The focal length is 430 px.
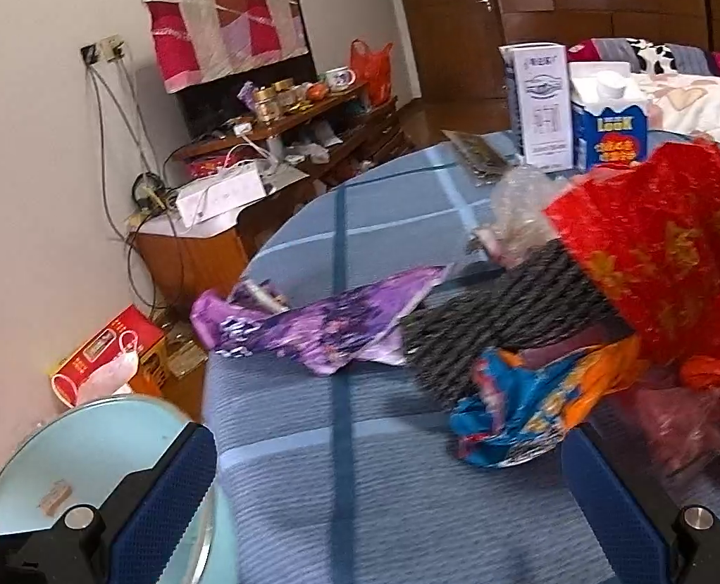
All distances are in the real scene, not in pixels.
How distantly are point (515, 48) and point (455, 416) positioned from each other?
0.35 meters

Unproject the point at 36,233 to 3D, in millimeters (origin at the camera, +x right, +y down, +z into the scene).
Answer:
(-964, -180, 1023)

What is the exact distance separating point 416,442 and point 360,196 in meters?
0.29

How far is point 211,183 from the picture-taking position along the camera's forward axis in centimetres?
110.9

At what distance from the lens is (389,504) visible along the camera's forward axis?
0.15 meters

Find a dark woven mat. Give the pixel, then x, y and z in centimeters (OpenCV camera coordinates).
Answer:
[501, 316], at (5.6, 1.0, 16.6)

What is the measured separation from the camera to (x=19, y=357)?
0.97m

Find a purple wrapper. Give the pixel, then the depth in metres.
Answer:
(318, 324), 0.220 metres

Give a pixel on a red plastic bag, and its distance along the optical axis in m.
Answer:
(692,281), 0.108 m

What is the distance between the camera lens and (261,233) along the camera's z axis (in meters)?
1.26

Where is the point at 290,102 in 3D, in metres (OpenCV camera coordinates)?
(-0.264, -0.702, 1.495)

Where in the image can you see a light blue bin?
(100, 492)

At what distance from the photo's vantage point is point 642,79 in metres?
1.10

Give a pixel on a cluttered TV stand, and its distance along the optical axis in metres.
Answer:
(262, 148), 1.354 metres

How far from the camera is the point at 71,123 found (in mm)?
1084

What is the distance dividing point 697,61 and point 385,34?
2723 millimetres

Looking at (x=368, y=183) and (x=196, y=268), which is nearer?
(x=368, y=183)

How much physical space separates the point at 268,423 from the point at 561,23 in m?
3.49

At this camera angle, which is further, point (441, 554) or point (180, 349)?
point (180, 349)

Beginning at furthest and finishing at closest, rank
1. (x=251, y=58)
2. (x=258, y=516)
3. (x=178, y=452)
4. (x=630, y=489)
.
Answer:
1. (x=251, y=58)
2. (x=258, y=516)
3. (x=178, y=452)
4. (x=630, y=489)

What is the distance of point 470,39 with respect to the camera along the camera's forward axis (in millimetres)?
3334

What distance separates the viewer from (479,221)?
342mm

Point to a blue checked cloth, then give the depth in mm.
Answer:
(361, 549), 135 mm
